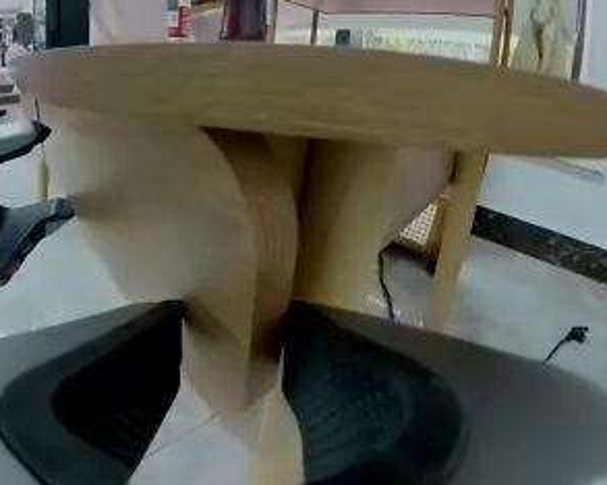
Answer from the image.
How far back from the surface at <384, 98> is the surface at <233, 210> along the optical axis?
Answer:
Approximately 1.1 inches
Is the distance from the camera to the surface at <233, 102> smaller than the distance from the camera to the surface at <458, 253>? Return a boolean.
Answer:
True
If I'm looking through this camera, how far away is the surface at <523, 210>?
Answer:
Approximately 34.7 inches
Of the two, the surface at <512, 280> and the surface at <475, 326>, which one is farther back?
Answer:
The surface at <512, 280>
